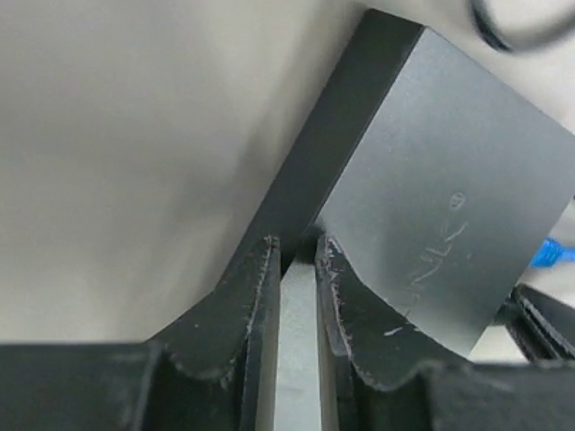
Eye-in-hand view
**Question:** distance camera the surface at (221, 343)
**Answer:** 8.1 centimeters

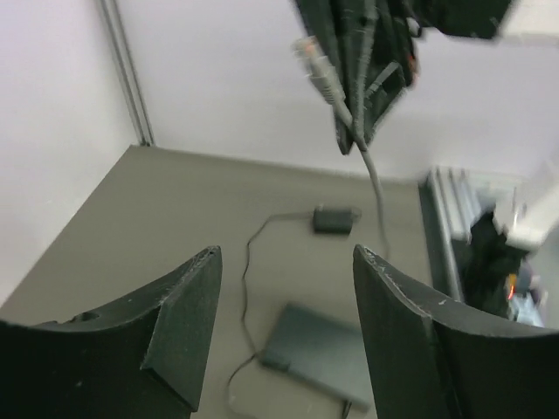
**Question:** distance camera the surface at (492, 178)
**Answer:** 80.5 centimeters

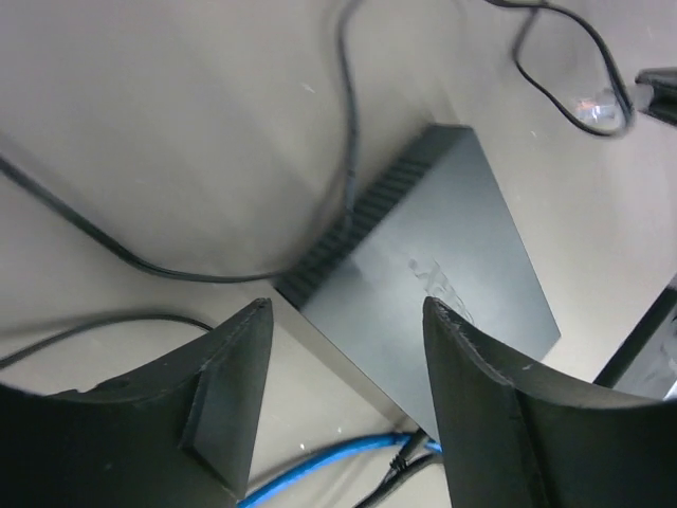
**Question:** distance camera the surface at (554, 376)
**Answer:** 8.0 centimeters

